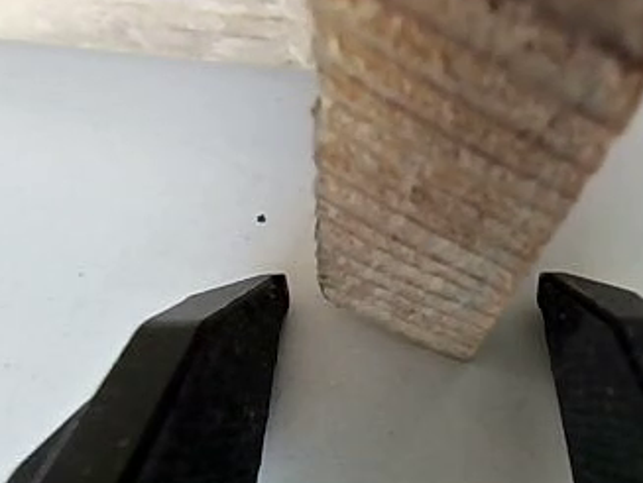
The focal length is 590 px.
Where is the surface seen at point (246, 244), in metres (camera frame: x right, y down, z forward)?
(-0.013, 0.001, 0.108)

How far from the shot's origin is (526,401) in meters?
0.091

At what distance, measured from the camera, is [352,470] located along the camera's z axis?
0.089 metres

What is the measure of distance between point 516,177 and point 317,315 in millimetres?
51

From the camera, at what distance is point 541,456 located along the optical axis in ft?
0.283

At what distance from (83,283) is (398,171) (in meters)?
0.067

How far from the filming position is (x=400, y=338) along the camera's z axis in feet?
0.319

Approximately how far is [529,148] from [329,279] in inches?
1.74

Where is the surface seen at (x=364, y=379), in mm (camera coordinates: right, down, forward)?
(7, 23, 96)

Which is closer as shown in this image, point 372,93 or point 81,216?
point 372,93

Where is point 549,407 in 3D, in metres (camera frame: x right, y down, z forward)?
(0.036, 0.026, 0.090)

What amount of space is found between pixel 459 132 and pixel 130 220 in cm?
7.3

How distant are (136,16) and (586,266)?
91 millimetres

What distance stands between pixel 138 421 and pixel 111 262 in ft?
0.173

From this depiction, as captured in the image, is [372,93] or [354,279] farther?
[354,279]

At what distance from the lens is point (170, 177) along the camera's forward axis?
0.377 ft

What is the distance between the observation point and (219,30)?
109 mm

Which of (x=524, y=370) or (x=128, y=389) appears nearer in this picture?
(x=128, y=389)

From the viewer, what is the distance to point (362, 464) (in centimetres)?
8.9

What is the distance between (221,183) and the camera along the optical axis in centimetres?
11.4

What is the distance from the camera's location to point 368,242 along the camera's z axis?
76mm
